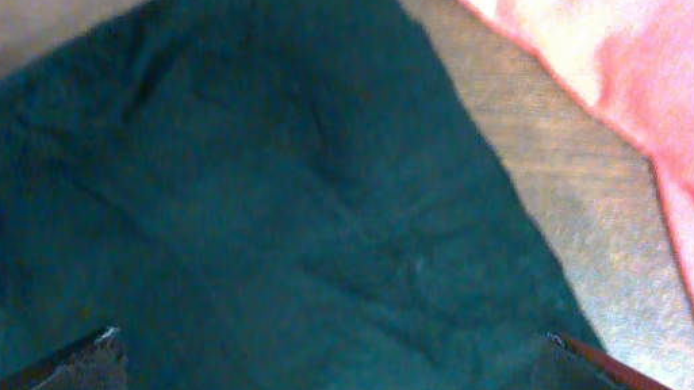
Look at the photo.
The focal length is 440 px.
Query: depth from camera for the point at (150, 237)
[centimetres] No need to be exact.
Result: 26
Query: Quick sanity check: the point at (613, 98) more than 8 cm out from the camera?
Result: yes
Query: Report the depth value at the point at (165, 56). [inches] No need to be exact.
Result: 10
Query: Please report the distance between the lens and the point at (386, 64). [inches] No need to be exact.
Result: 9
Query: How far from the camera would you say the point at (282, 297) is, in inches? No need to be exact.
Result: 9
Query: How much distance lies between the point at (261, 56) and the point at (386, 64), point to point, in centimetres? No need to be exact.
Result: 7
